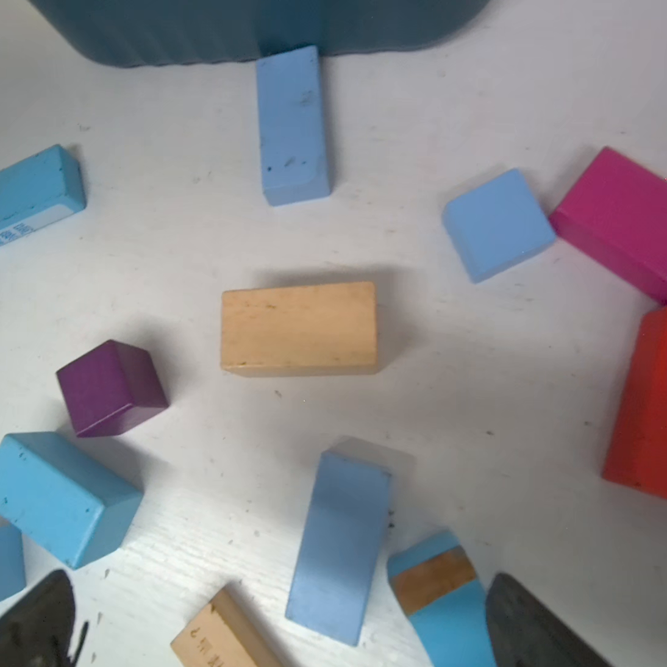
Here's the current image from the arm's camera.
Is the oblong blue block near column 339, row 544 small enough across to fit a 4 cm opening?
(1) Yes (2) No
1
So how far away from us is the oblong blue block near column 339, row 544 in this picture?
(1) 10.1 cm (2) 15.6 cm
2
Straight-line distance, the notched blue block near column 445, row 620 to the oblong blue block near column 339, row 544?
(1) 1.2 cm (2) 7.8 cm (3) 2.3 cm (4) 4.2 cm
4
